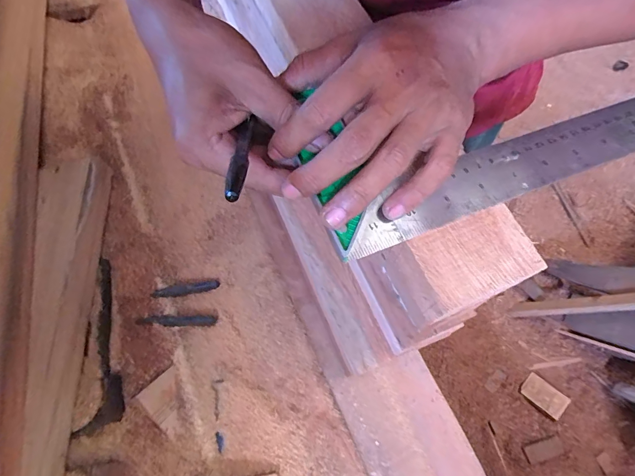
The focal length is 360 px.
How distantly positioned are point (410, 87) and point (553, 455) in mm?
1290

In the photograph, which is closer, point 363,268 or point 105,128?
point 363,268

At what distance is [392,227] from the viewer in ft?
0.680

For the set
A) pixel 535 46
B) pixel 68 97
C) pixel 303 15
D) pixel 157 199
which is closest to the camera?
pixel 535 46

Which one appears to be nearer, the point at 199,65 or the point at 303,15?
the point at 199,65

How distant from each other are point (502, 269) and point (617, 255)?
1711 millimetres

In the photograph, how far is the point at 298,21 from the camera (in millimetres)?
286

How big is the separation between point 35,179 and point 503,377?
131.0 cm

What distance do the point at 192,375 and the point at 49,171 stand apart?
399 mm

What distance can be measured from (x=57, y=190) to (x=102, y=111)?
0.228 meters

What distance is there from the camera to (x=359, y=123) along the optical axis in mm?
185

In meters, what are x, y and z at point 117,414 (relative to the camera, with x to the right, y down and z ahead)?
(-0.257, 0.228, 0.465)

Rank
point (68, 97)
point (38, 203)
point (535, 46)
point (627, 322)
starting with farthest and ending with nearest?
point (627, 322) → point (68, 97) → point (38, 203) → point (535, 46)

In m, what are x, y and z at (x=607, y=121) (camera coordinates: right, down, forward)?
(0.203, -0.082, 0.253)

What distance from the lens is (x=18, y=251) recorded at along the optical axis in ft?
1.609

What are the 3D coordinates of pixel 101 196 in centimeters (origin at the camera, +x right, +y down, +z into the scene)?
(-35.0, -6.7, 58.7)

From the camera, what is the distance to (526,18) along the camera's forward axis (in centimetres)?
22.9

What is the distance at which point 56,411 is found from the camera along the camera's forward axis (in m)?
0.444

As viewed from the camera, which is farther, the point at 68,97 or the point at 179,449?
the point at 68,97

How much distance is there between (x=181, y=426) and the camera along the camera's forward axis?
472mm

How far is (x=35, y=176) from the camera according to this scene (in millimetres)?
562

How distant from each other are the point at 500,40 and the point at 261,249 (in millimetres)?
405

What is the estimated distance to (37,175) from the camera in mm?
565
